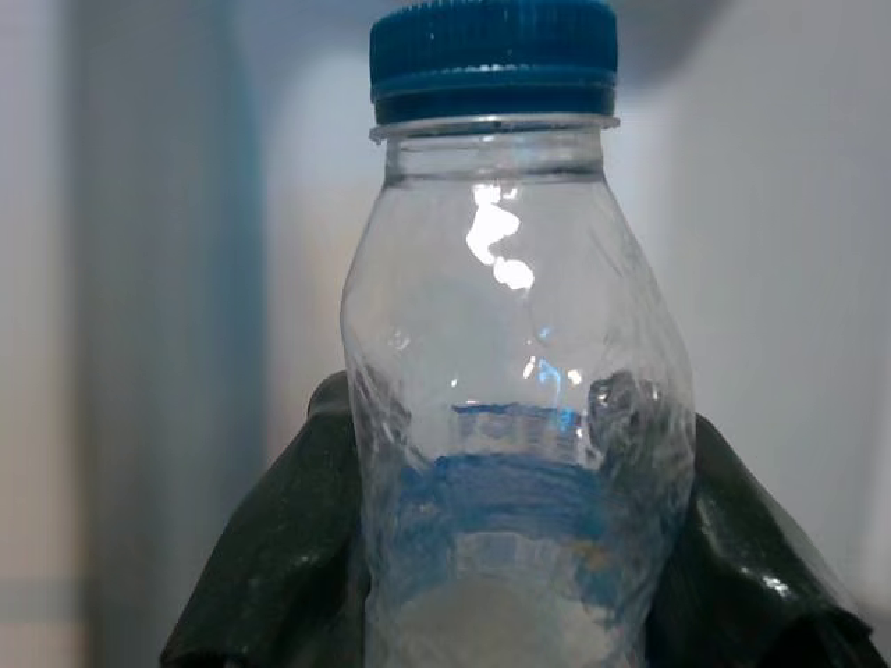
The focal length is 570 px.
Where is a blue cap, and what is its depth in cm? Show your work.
Pixel: (493, 57)
Edges: (370, 64), (617, 53)
Size in the image = √((617 − 370)² + (64 − 53)²) = 247 px
Actual size ≈ 2.7 cm
Depth = focal length × actual size / size in the image = 570 × 2.7 / 247 = 6.2 cm
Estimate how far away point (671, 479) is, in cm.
6.4
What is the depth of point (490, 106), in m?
0.060
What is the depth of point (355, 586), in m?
0.064
